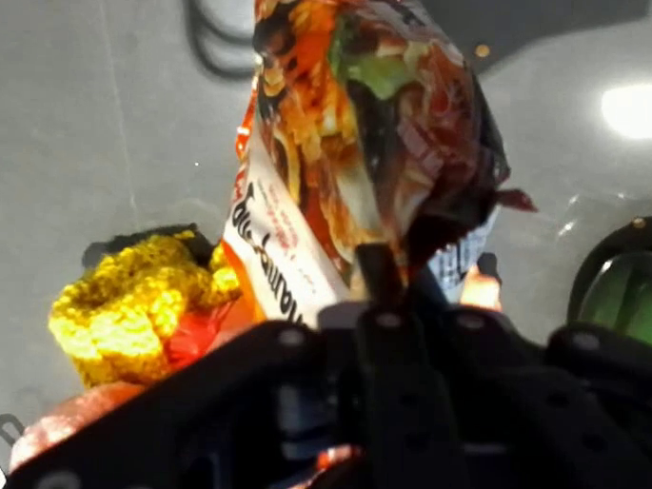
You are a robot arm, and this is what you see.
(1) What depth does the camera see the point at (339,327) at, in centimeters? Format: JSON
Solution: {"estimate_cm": 13.5}
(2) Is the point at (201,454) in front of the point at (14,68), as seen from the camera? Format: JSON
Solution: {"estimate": true}
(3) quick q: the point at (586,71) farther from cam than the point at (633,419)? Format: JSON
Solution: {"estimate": true}
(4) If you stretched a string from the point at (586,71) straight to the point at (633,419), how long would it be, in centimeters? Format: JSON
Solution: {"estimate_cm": 23.3}
